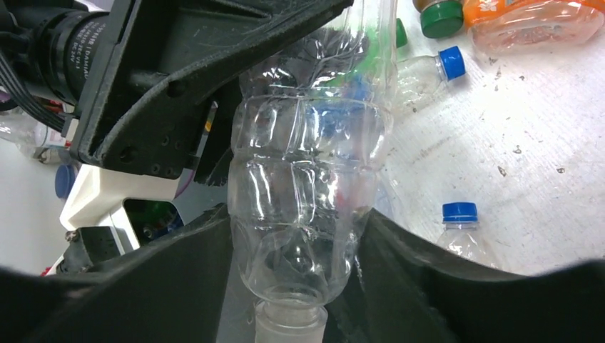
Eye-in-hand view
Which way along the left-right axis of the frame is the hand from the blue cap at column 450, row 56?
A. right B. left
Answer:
B
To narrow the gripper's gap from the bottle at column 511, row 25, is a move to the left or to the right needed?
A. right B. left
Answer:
A
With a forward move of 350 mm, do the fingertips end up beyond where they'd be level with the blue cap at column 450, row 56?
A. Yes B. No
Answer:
A
